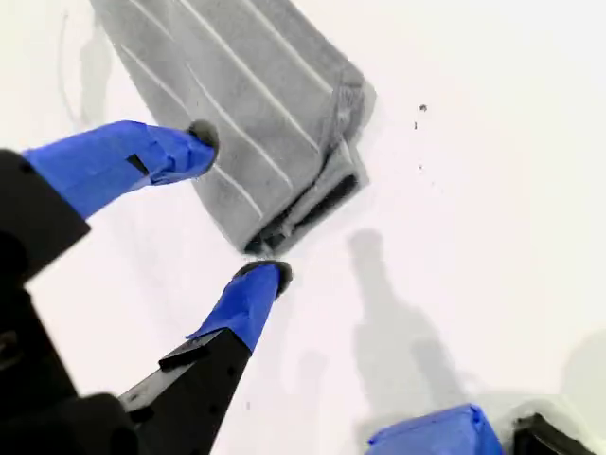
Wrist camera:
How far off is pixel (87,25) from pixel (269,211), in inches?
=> Roughly 9.8 inches.
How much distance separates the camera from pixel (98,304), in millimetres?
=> The depth is 353 millimetres.
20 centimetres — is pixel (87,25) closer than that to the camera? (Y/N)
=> N
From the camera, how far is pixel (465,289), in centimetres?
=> It's about 19.5 centimetres away.
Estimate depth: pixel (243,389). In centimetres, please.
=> About 26.8 centimetres from the camera.
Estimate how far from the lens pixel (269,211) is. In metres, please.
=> It's 0.233 metres away.
